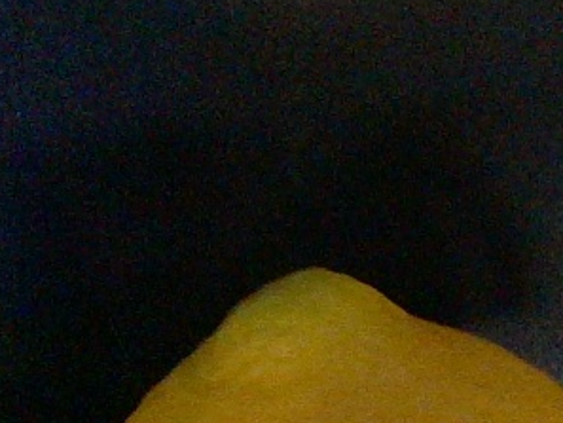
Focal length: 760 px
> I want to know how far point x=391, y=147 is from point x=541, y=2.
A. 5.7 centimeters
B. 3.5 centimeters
B
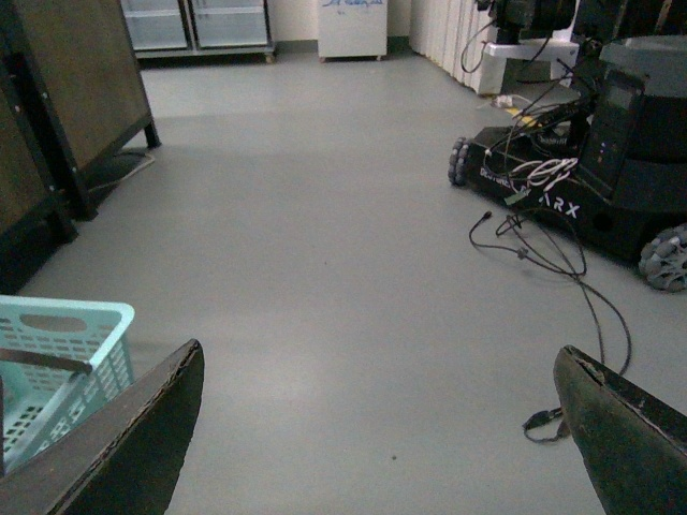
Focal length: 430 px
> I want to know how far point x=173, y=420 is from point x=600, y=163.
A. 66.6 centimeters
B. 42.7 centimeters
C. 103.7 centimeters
C
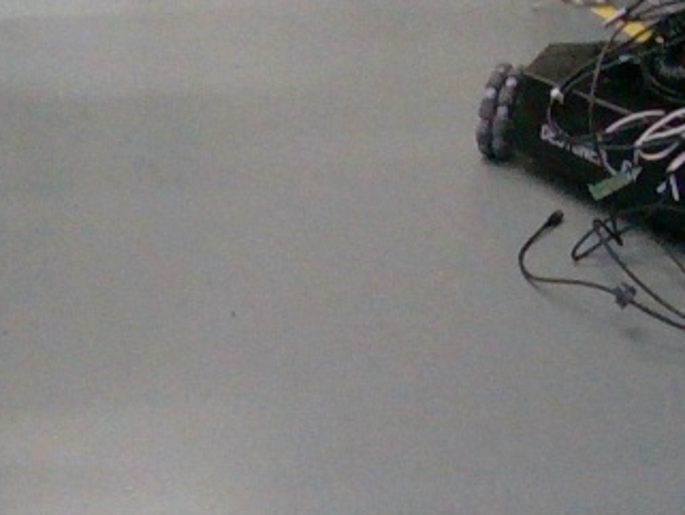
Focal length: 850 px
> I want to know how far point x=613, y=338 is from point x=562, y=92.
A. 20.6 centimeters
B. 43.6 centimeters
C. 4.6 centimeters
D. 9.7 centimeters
B
